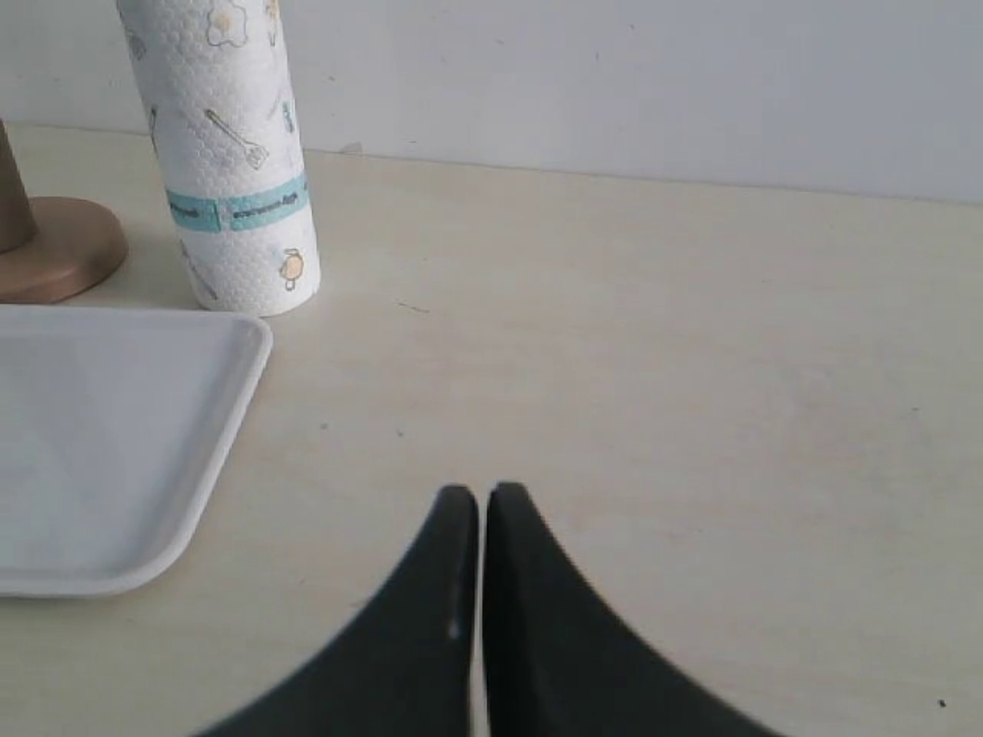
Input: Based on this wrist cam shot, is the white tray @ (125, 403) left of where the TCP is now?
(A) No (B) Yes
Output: (B)
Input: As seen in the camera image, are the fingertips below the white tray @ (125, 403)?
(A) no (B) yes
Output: (B)
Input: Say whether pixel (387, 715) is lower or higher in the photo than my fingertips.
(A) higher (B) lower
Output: (B)
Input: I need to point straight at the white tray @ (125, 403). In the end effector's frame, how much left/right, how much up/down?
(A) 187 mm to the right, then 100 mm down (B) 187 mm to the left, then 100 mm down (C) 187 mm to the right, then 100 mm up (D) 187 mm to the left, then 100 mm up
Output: (B)
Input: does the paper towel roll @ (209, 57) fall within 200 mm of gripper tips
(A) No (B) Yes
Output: (A)
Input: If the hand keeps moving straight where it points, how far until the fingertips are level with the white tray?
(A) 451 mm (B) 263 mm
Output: (B)
